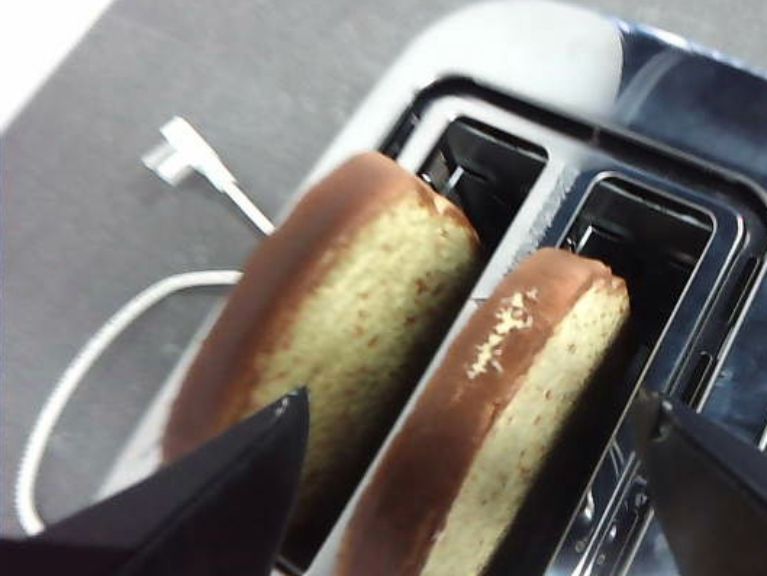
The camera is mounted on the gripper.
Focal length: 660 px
1. Quick check: fingertips to the toaster, along the approach axis, how far?
(1) 0.045 meters
(2) 0.010 meters
(3) 0.096 meters
(4) 0.022 meters
(3)
2. move needed by the fingertips to reach the bread at (453,478), gripper frame
I need it in meters.
0.004 meters left / 0.012 meters down / 0.007 meters back
3. Based on the hand-eye camera, up or down to aim at the toaster?
(1) down
(2) up
(2)
4. Is the toaster located on the left relative to the gripper in this image?
(1) No
(2) Yes
(1)
